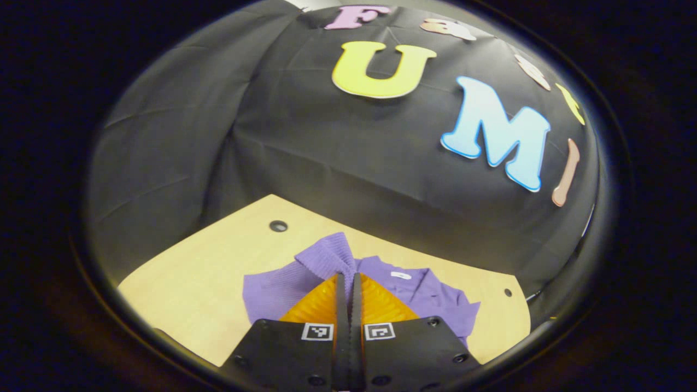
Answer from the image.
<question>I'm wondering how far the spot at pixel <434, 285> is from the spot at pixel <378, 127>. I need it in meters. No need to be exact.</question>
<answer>The spot at pixel <378, 127> and the spot at pixel <434, 285> sit about 0.54 m from each other.</answer>
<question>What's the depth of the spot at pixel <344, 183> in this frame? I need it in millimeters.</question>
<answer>The depth of the spot at pixel <344, 183> is 577 mm.</answer>
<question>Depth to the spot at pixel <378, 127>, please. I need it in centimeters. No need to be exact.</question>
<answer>The distance from the camera to the spot at pixel <378, 127> is 50 cm.</answer>
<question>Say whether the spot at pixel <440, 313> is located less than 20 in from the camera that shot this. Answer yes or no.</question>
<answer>yes</answer>
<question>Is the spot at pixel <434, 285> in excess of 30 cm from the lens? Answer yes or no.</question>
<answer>yes</answer>
